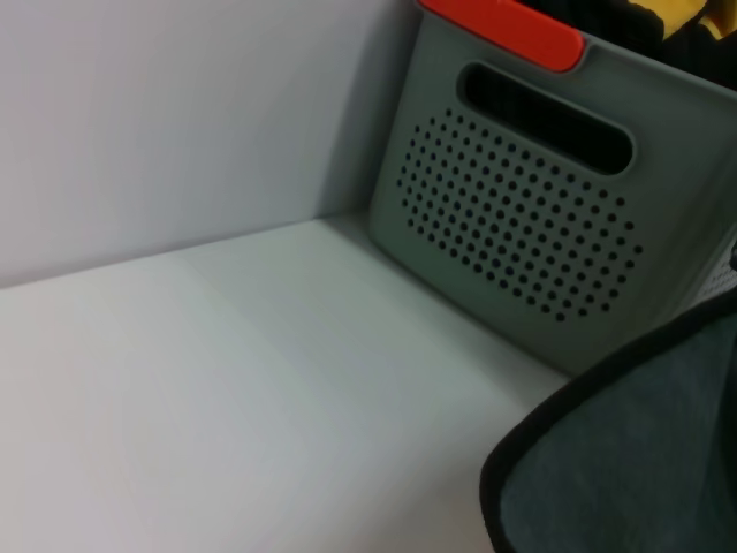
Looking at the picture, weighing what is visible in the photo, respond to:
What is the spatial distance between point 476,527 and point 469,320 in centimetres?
17.5

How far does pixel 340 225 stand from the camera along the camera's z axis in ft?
1.751

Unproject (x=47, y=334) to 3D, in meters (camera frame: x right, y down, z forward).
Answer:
(-0.149, 0.026, 0.338)

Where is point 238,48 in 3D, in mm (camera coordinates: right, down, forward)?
(-67, -128, 390)

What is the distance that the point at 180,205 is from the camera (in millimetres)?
423

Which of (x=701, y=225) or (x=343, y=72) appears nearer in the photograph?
(x=701, y=225)

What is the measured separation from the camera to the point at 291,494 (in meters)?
0.299

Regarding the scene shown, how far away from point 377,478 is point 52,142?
22.2 centimetres

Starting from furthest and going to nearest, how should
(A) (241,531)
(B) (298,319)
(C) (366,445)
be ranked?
(B) (298,319) → (C) (366,445) → (A) (241,531)

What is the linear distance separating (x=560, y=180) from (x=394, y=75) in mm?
162

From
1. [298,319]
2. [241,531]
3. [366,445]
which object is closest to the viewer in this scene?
[241,531]

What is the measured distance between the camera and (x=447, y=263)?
470mm

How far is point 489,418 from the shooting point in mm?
385

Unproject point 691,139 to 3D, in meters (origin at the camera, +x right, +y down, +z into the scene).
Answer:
(0.166, -0.070, 0.355)

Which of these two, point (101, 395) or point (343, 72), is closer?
point (101, 395)

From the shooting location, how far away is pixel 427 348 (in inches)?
16.77

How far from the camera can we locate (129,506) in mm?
271

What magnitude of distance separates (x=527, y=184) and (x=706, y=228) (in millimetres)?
98

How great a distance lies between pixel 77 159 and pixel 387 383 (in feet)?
0.649

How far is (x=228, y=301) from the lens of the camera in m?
0.405

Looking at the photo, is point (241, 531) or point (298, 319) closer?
point (241, 531)

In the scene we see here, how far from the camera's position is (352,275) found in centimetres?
47.3

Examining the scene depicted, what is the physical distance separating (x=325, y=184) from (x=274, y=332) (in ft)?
0.525
